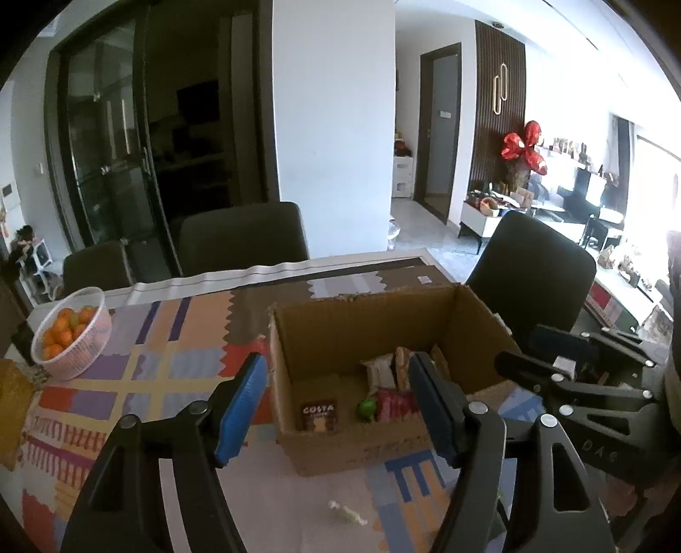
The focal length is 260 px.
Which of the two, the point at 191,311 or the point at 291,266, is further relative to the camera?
the point at 291,266

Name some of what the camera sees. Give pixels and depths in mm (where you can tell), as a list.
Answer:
- green wrapped sweet (367, 409): 305 mm
- small clear-wrapped candy (347, 513)
- dark Costa packet (318, 415): 298 mm
- cardboard box (341, 332): 307 mm
- patterned cloth (141, 366): 363 mm

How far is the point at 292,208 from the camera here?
704mm

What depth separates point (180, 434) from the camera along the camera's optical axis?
0.199 ft

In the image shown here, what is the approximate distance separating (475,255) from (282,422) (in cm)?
247.8

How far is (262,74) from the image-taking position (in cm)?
86.2

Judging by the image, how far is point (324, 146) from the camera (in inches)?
45.17

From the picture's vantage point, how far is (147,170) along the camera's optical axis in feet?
3.497

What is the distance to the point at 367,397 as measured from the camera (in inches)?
12.79

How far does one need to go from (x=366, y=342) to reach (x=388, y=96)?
49.75 inches

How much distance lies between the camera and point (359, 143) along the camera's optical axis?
1.165 m

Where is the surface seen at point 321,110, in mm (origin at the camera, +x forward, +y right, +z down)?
(1029, -76, -847)

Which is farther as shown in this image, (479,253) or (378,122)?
(479,253)

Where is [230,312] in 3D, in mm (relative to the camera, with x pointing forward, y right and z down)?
(490, -212, 45)

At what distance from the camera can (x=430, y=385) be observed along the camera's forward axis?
0.091m

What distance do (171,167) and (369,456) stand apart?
5.854 feet

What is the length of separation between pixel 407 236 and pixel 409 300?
2.313 metres

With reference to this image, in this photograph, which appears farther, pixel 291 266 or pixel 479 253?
pixel 479 253
